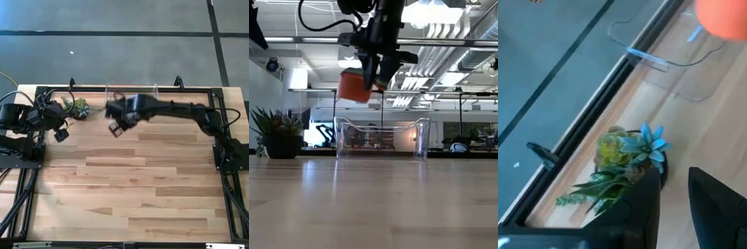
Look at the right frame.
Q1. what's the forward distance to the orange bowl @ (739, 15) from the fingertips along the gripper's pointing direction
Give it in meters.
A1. 0.133 meters

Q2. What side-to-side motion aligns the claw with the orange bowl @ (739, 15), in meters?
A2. right: 0.062 meters

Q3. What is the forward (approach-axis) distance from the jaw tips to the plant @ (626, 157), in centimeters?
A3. 18.0 centimeters

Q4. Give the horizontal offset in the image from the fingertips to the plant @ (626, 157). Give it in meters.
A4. left: 0.045 meters

